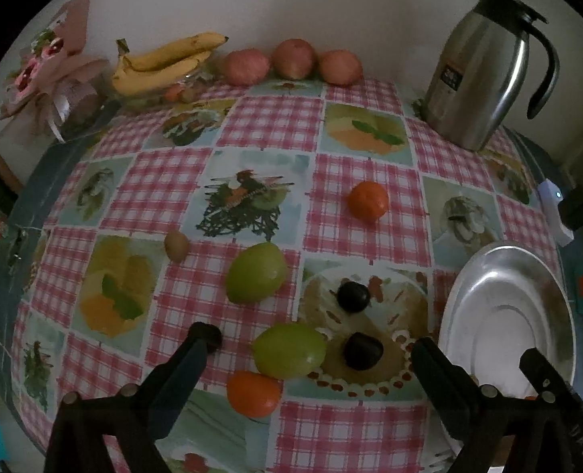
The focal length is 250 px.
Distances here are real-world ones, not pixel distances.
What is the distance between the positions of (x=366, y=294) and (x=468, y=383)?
11.6cm

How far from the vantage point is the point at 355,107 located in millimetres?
317

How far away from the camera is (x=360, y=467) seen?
120 millimetres

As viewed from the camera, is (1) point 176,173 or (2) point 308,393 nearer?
(2) point 308,393

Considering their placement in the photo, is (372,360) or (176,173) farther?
(176,173)

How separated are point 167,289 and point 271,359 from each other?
0.393 feet

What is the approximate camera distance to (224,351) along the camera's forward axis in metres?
0.173

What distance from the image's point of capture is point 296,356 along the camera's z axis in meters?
0.143

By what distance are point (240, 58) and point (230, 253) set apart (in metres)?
0.325

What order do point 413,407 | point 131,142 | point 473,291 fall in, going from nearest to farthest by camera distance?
point 413,407 < point 473,291 < point 131,142

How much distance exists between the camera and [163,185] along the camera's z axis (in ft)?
0.842

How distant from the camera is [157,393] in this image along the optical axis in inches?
2.38

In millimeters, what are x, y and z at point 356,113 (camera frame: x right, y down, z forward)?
(88, -177, 309)

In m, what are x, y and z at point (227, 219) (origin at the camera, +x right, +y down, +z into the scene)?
(-0.061, -0.017, 0.231)

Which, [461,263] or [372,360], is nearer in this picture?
[372,360]

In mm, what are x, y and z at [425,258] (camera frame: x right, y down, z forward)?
(126, 18, 207)

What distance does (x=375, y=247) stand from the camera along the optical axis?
21.3 cm

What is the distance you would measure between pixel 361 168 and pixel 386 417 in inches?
9.67

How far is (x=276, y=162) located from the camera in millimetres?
265

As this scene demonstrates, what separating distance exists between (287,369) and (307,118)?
0.950ft

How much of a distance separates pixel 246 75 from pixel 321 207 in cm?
27.9

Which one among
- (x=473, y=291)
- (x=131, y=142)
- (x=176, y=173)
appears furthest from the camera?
(x=131, y=142)

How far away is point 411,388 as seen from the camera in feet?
0.502
